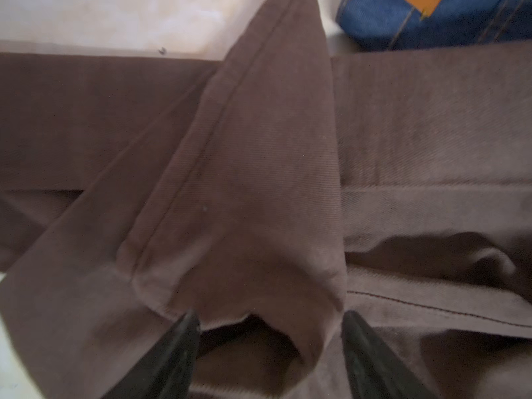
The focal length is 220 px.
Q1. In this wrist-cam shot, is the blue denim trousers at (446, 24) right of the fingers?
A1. Yes

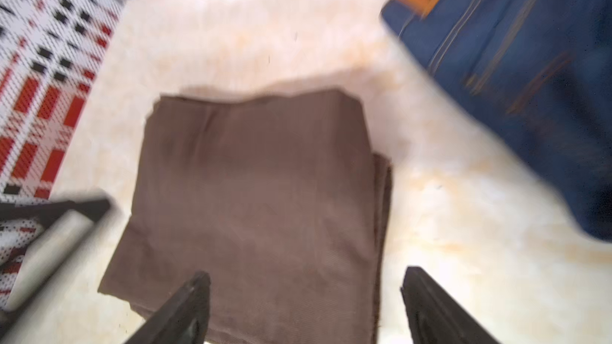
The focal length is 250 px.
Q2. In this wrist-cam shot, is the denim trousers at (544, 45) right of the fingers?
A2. Yes

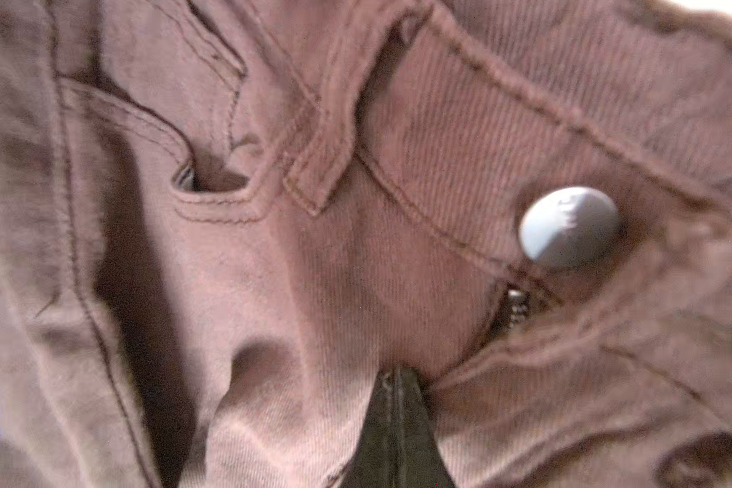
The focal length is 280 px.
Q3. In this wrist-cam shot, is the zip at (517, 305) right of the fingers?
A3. Yes

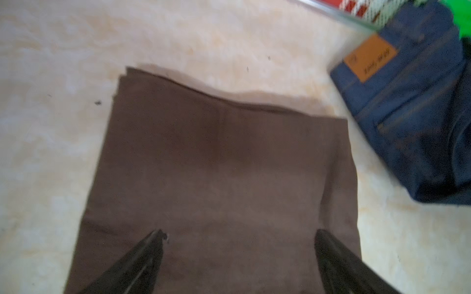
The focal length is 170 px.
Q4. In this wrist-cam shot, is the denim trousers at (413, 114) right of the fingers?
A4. Yes

